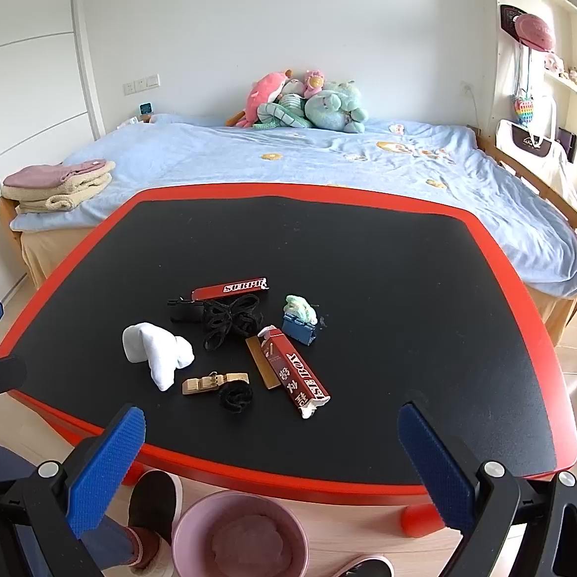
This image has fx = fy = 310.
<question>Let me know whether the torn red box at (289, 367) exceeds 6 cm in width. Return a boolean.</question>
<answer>False</answer>
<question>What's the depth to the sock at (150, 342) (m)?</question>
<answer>Around 0.240 m.</answer>
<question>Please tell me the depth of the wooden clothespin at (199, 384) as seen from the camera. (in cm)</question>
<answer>Around 25.6 cm.</answer>
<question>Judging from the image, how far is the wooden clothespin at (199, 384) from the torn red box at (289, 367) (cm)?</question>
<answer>Around 8.0 cm.</answer>
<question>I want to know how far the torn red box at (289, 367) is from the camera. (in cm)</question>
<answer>Around 25.1 cm.</answer>
